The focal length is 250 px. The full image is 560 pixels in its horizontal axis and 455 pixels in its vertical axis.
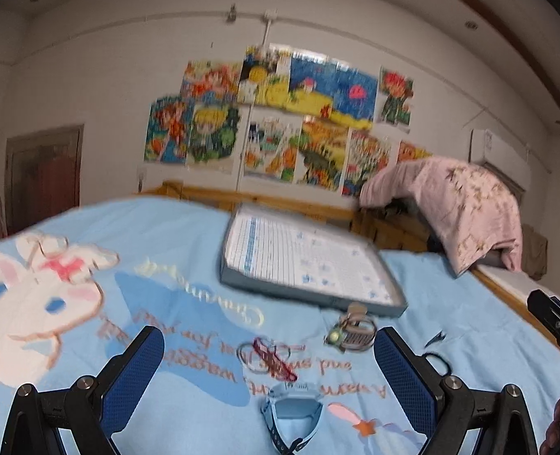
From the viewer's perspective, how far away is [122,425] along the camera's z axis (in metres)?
0.052

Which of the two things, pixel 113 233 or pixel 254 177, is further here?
pixel 254 177

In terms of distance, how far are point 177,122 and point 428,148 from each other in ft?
4.891

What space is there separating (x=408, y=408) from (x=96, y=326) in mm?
249

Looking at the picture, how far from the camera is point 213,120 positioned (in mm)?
1217

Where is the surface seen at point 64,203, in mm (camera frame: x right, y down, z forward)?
(-1396, -209, 1208)

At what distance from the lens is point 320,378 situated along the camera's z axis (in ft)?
0.784

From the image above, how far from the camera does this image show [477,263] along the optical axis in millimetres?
637

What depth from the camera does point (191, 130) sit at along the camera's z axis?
1.216 metres

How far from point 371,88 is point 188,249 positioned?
1.386 metres

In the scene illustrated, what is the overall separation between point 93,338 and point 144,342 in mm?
151

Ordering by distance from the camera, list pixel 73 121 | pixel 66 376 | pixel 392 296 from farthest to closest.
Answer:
pixel 73 121, pixel 392 296, pixel 66 376

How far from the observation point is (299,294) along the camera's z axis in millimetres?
378

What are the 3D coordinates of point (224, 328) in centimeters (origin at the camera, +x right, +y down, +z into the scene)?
(-6.8, 12.2, 28.6)

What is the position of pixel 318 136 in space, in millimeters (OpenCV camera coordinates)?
(210, -490, 1293)

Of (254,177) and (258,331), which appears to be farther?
(254,177)

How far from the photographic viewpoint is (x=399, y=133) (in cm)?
132.4

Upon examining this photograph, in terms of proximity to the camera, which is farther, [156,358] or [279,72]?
[279,72]

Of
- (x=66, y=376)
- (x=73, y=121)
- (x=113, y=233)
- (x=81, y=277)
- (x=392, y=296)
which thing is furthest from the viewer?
(x=73, y=121)

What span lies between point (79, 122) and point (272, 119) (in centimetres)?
119.7

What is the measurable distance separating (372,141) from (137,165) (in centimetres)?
131.7

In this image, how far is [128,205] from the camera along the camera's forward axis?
1.560 ft

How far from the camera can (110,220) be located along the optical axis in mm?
404
